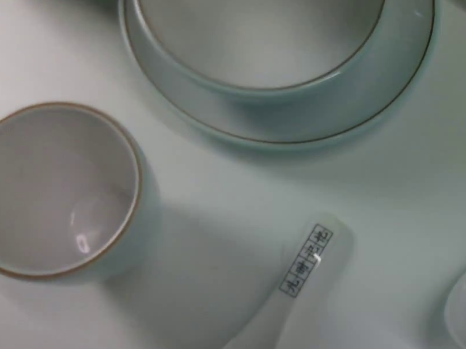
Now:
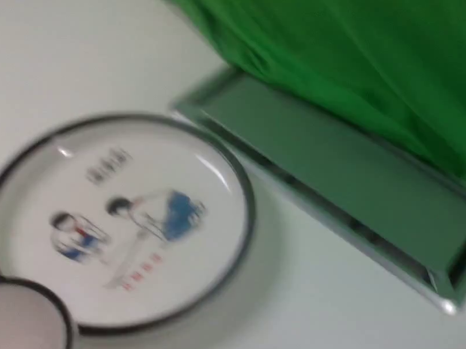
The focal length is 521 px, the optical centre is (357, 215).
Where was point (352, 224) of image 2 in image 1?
out of view
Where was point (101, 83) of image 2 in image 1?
out of view
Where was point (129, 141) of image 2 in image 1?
out of view
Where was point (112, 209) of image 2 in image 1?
out of view
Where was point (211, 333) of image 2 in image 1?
out of view
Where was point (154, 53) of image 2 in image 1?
out of view
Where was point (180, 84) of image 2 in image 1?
out of view
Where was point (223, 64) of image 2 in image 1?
out of view
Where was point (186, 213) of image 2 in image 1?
out of view
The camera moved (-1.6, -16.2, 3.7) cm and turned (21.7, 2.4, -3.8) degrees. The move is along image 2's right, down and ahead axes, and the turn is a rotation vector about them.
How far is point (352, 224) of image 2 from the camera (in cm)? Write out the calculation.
Same point in image 1: out of view, so can't triangulate
Depth by eye ≈ 42.5 cm
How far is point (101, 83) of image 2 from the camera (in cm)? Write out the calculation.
Same point in image 1: out of view, so can't triangulate
Depth by eye ≈ 47.3 cm
